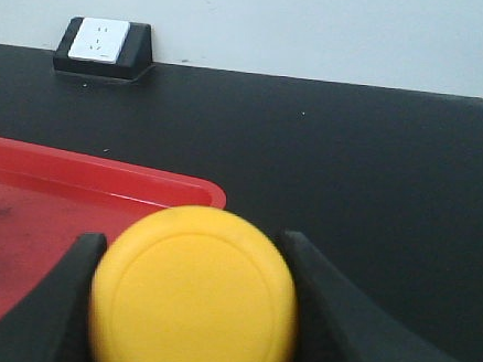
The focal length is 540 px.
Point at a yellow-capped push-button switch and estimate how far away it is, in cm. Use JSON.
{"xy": [194, 301], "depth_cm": 9.8}
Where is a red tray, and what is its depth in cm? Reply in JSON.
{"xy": [12, 202], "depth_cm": 58.8}
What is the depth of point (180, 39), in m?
0.928
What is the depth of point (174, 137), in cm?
72.0
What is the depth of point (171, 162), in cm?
66.2
